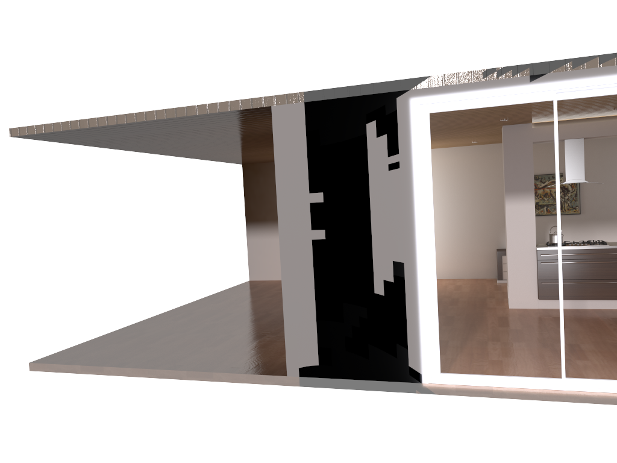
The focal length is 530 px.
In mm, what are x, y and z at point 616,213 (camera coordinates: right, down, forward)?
(5790, -334, 10039)

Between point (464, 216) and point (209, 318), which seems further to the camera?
point (464, 216)

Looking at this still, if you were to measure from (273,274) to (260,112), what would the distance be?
23.3 ft

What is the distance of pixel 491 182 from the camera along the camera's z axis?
10685mm

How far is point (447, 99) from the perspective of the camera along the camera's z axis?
4735 mm

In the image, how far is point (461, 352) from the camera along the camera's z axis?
19.2ft

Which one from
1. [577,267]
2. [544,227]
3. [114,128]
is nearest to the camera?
[114,128]

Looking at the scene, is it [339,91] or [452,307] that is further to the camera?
[452,307]

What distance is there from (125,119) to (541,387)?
4.89m

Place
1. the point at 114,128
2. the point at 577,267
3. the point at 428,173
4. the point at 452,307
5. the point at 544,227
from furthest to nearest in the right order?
the point at 544,227 → the point at 452,307 → the point at 577,267 → the point at 114,128 → the point at 428,173

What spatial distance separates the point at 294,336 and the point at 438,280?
6.34 m

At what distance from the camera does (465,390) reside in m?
4.85

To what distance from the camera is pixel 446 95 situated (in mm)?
4731

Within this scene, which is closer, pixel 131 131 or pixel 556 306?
pixel 131 131

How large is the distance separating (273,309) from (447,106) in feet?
16.7

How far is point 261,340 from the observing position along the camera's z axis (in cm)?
689

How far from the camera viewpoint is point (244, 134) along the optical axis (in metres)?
7.18

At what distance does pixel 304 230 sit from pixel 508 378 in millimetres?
2296

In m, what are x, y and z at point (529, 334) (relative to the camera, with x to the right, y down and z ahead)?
(2.67, 1.24, 6.47)

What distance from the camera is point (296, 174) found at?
5215 mm

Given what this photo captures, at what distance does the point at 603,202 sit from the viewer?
10.1 meters

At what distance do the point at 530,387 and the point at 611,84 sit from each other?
264 cm

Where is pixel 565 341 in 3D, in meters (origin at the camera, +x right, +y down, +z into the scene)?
(2.92, 1.25, 6.07)
